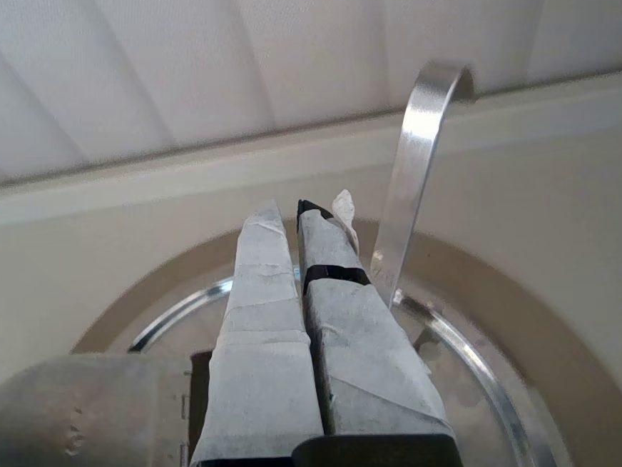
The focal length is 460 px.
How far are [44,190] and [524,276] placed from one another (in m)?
0.337

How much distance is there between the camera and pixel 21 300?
31.2 centimetres

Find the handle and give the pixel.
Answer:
[411, 186]

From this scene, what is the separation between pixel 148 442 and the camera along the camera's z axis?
0.225 m

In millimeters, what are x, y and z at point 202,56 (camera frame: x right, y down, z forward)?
(-66, -108, 274)

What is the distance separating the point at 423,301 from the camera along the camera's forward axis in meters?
0.257

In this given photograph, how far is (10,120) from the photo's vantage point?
303 mm

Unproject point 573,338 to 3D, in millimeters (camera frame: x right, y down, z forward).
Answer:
(127, 51, 239)

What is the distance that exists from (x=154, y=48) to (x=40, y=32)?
67 mm

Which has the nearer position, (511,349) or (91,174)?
(511,349)

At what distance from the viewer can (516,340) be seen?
24.2 centimetres

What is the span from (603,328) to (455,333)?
6.8 cm

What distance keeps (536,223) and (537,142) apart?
0.199ft

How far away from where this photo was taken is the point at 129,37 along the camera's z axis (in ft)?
0.854

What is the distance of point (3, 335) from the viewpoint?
29.8 cm

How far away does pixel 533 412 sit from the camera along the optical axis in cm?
22.1
